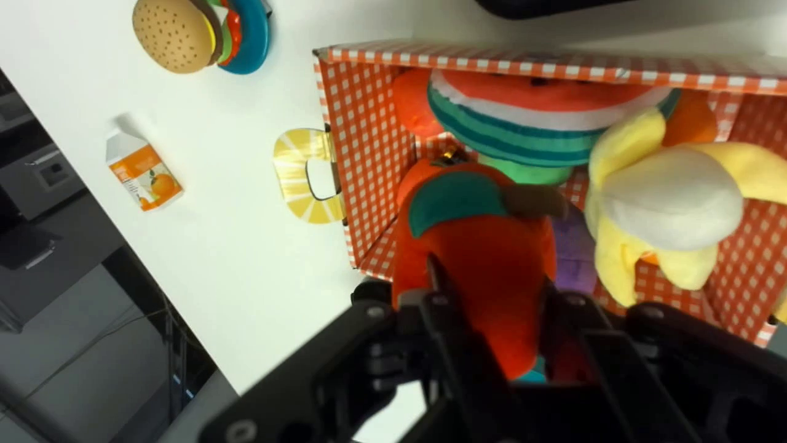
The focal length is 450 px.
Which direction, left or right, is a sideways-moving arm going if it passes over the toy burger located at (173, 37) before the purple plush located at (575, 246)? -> right
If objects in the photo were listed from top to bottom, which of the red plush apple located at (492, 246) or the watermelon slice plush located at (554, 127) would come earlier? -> the watermelon slice plush
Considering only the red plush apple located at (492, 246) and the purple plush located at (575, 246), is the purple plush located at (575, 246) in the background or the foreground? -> the background
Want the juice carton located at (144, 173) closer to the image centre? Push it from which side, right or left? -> left
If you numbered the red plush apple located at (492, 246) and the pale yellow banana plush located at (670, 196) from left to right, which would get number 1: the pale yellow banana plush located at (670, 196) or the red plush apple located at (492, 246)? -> the red plush apple
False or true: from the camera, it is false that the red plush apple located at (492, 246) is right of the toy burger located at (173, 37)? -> false
